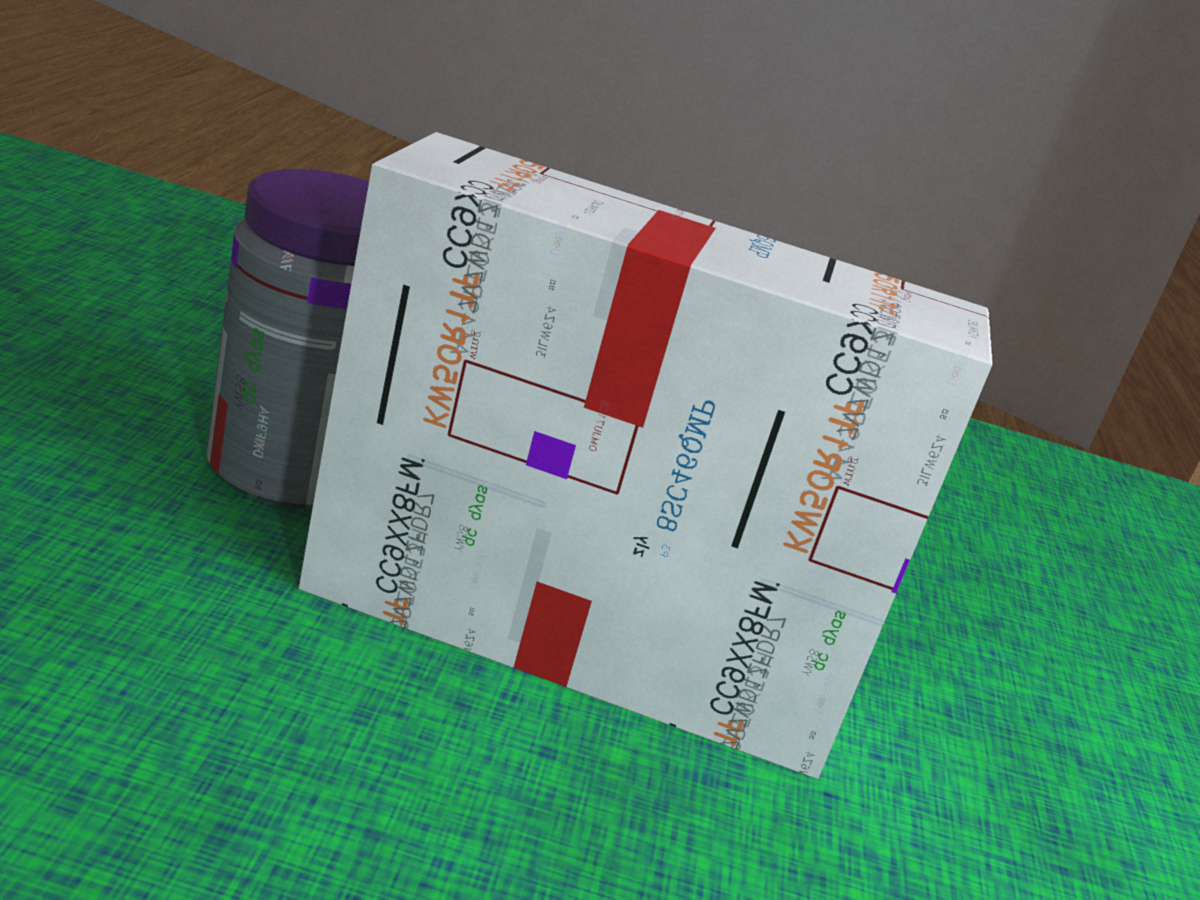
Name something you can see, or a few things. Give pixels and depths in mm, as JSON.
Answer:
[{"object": "box", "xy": [632, 445], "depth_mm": 432}]

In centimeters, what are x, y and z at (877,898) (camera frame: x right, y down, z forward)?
(8.9, 14.3, 42.1)

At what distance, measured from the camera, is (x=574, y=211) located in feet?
1.38

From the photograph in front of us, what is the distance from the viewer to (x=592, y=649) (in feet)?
1.53

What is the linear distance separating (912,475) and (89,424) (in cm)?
34.4

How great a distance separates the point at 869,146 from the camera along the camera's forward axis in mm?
3441

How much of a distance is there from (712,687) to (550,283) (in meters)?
0.15

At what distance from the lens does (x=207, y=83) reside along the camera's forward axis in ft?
14.05

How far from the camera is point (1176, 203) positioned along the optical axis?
121.31 inches

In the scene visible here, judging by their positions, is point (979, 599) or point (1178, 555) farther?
point (1178, 555)

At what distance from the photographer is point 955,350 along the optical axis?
394 mm

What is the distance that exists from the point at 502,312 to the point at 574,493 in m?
0.07

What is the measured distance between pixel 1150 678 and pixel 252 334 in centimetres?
41.3

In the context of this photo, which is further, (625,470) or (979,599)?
(979,599)

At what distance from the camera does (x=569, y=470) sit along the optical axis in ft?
1.45

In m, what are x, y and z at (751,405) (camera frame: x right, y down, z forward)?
(0.048, -0.014, 0.416)

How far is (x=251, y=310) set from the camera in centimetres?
49.7

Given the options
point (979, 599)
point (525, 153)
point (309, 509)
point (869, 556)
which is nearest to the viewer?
point (869, 556)
